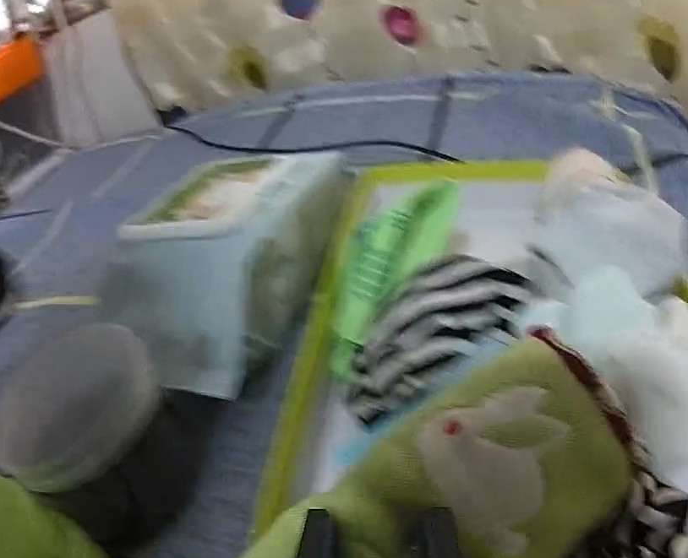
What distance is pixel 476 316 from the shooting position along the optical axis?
0.585 ft

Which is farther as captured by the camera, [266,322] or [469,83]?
[469,83]

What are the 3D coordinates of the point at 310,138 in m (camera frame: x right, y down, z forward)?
(-0.032, -0.132, 0.475)

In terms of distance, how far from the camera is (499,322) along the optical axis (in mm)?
173

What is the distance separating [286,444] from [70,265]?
11.62 inches

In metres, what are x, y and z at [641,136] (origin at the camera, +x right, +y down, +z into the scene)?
(0.213, -0.116, 0.330)

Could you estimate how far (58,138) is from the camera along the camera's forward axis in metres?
0.782

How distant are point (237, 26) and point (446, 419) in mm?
575

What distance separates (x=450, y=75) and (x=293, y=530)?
520 millimetres

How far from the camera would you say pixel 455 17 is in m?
0.525

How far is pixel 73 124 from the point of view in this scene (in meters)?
0.769

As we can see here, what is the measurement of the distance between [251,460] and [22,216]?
482 millimetres

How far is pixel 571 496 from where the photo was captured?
0.108 meters

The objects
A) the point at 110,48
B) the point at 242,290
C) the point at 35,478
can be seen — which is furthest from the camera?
the point at 110,48

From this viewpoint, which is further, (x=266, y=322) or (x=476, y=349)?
(x=266, y=322)

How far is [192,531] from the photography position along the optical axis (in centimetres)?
17.2

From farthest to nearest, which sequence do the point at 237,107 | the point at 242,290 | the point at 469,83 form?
the point at 237,107 > the point at 469,83 > the point at 242,290

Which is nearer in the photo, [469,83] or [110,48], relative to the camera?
[469,83]

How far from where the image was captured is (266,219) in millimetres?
223

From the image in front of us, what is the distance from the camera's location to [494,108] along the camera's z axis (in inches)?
17.62

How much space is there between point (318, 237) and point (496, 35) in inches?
15.81

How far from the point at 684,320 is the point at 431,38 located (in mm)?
480

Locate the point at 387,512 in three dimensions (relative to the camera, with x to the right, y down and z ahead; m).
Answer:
(0.010, 0.053, 0.110)
